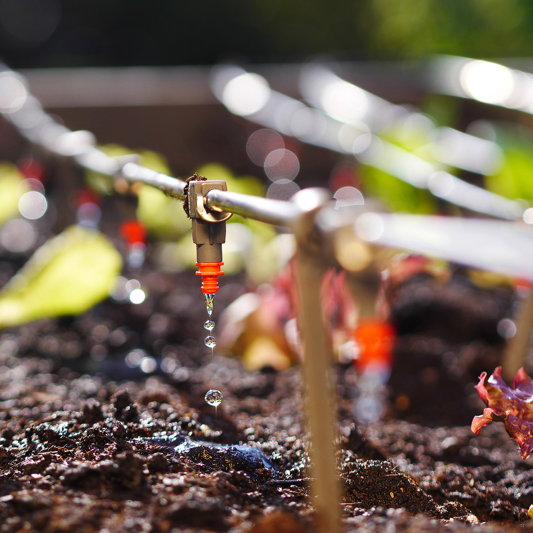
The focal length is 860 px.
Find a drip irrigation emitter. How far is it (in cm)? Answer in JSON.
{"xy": [207, 232], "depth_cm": 25.8}
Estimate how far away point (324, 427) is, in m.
0.231
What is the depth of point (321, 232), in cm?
22.6
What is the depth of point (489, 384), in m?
0.264
